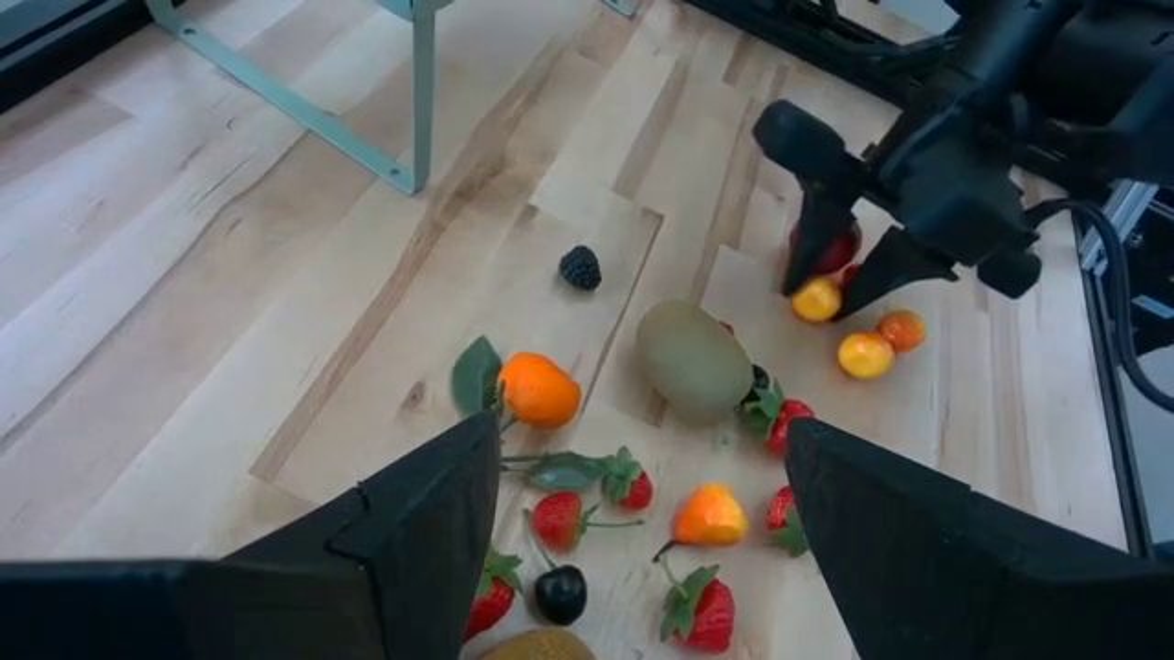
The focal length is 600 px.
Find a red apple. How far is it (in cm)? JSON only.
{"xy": [837, 257], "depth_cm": 38.6}
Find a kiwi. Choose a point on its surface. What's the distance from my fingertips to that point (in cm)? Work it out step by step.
Where the fingertips would meet: pixel (647, 439), depth: about 11.0 cm
Kiwi: pixel (694, 363), depth: about 31.7 cm
Ahead = object depth - fingertip depth = 31.7 - 11.0 = 20.7 cm
Right of the fingertips: about 4.4 cm
Down from the fingertips: about -0.4 cm
Total distance = sqrt(ahead^2 + right^2 + down^2) = sqrt(20.7^2 + 4.4^2 + (-0.4)^2) = 21.2 cm
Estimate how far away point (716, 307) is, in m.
0.391
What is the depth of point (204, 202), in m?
0.330
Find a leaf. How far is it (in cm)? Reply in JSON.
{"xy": [479, 363], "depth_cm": 32.1}
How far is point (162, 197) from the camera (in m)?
0.324
